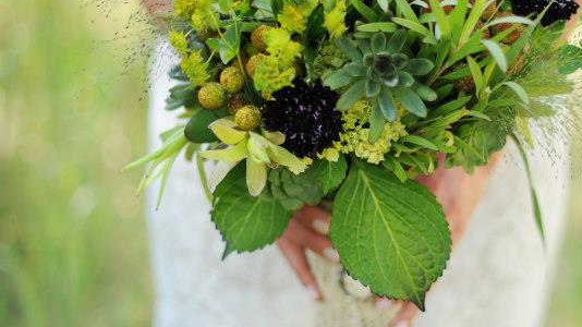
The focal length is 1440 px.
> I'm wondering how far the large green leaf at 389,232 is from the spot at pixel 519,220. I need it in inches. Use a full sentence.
The real-world distance between the spot at pixel 519,220 and the large green leaf at 389,232 is approximately 11.5 in.
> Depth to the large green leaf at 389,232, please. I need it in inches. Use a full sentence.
In this image, the depth of the large green leaf at 389,232 is roughly 39.2 in.
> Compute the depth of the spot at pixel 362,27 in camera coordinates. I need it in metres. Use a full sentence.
Relative to the camera, the spot at pixel 362,27 sits at a depth of 0.921 m.
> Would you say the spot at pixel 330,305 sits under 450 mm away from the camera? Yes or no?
no
